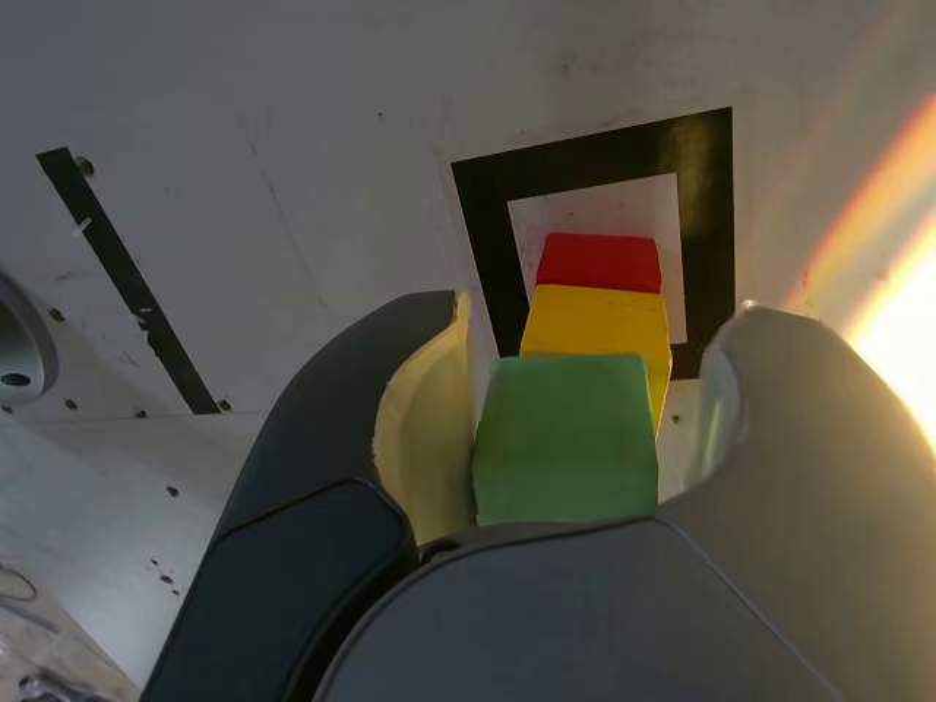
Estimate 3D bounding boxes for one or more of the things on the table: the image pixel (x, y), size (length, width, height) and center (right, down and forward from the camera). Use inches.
- red block: [607, 262], [1.5, 0.2, 1.5], [1.8, -1.3, 7.9] in

